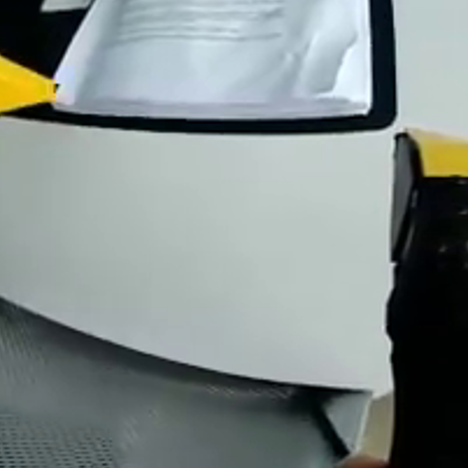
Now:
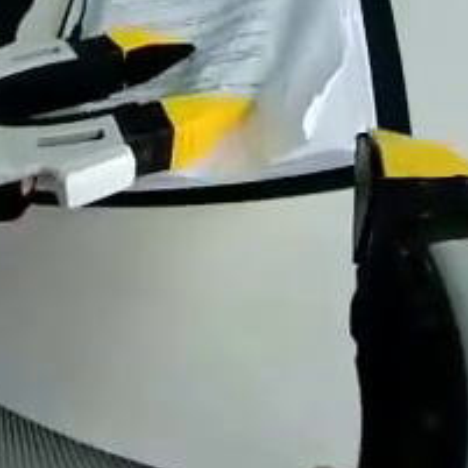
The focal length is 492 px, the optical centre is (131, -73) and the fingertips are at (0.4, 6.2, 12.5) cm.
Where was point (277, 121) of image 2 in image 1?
[295, 72]
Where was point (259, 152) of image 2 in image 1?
[277, 96]
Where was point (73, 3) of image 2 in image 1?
out of view
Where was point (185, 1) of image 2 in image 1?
out of view
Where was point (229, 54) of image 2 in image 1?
[254, 13]
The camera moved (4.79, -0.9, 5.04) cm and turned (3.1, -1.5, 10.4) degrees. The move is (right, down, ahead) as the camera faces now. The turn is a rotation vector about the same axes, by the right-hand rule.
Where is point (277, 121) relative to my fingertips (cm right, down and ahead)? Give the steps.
In image 1: (295, 72)
Lens distortion: large, but it mostly cancels out here
With the camera's turn undone = (295, 72) rotated by (-3.1, 1.5, -10.4) degrees = (339, 69)
Parallax in x = 339 - 277 = 62 px
Pixels from centre = 339 - 131 = 208 px
Depth = (focal length * move right - pixels from centre * move ahead) / parallax = (492 * 4.79 - 208 * 5.04) / 62 = (2356.68 - 1048.32) / 62 = 1308.36 / 62 = 21.1 cm
Right of the camera ~ 6.8 cm
Down from the camera ~ 9.1 cm
Offset = (right, down, depth) - fingertips = (6.8, 9.1, 21.1) - (0.4, 6.2, 12.5) = (6.4, 2.9, 8.6) cm
Between the fingers? no
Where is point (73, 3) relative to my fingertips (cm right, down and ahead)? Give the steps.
In image 1: out of view, so can't triangulate
Estimated depth ~ 37.9 cm
Right of the camera ~ -4.6 cm
Down from the camera ~ 6.0 cm
Offset = (right, down, depth) - fingertips = (-4.6, 6.0, 37.9) - (0.4, 6.2, 12.5) = (-5.0, -0.2, 25.4) cm
Between the fingers? no
